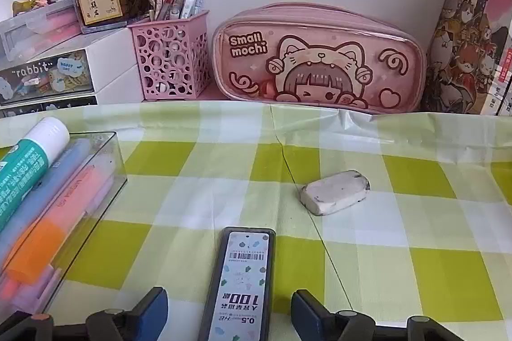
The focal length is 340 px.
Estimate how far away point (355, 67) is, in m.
0.288
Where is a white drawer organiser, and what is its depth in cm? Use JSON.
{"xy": [37, 72], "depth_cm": 28.0}
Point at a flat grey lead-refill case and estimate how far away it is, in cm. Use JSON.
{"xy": [240, 288], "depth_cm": 16.6}
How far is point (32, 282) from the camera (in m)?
0.157
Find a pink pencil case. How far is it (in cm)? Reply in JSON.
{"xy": [321, 63], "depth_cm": 29.1}
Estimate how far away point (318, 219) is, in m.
0.209
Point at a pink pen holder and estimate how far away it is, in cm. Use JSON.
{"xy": [172, 58], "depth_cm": 34.1}
